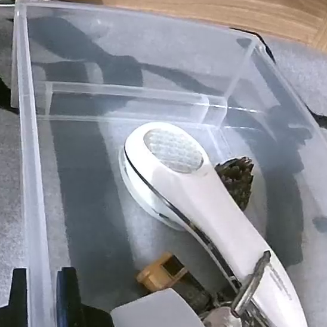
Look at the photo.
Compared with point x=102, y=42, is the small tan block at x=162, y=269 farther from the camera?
Nope
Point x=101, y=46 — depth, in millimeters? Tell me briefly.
Along the camera's viewing axis, point x=101, y=46 is 211 millimeters out.
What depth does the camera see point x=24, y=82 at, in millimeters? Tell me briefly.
The distance between the lens and point x=24, y=82 is 138 millimeters.
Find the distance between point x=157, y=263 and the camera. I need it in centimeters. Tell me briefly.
Looking through the camera, point x=157, y=263 is about 17.1 centimeters away.
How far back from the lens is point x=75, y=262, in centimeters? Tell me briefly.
The distance from the camera to point x=75, y=262 is 17.1 centimeters.
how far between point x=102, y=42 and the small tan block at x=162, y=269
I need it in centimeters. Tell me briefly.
Measured point to point, point x=102, y=42 and the small tan block at x=162, y=269 are 13.3 centimeters apart.
